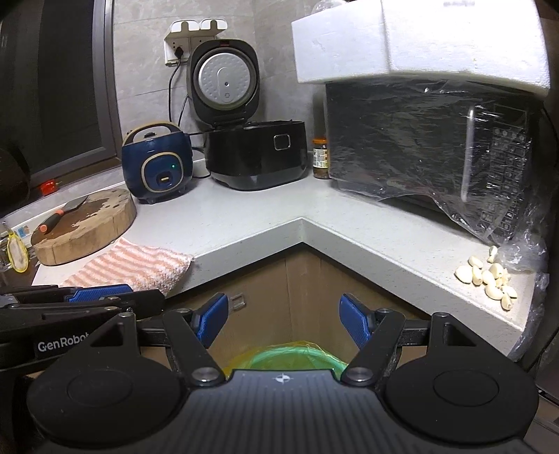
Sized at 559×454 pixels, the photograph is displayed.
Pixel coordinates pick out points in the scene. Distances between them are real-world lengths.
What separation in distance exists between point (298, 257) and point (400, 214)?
0.752 feet

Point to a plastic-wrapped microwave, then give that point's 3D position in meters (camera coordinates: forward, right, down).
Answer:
(419,140), at (0.388, 0.237, -0.166)

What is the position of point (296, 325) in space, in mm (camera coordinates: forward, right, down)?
(606, 29, 219)

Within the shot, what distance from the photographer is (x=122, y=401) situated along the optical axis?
4.0 centimetres

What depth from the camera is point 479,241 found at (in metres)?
0.370

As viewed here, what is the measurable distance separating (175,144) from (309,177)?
1.327 feet

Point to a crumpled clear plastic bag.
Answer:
[524,250]

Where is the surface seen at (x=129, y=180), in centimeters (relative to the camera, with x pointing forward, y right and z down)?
(64.1, -44.4, -15.7)

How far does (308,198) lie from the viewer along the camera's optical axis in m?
0.611

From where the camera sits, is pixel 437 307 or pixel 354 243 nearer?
pixel 437 307

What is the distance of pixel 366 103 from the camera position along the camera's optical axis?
45.4cm

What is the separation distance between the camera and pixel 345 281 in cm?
46.9

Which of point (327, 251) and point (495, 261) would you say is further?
point (327, 251)

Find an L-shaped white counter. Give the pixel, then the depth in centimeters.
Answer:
(266,224), 50.0 centimeters

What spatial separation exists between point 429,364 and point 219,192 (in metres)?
0.713

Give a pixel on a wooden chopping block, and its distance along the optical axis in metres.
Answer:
(84,225), 0.450 metres

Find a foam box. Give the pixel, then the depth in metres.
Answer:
(419, 38), 0.265 metres

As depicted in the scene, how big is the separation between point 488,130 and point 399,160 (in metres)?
0.194

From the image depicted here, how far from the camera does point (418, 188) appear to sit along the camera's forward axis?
0.434 metres

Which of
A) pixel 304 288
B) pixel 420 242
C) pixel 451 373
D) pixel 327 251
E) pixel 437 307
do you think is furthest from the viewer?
pixel 304 288

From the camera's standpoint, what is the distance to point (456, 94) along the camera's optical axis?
28.5 cm

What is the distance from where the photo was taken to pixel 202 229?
1.641ft

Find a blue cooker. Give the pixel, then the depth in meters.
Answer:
(159, 168), 0.630 meters
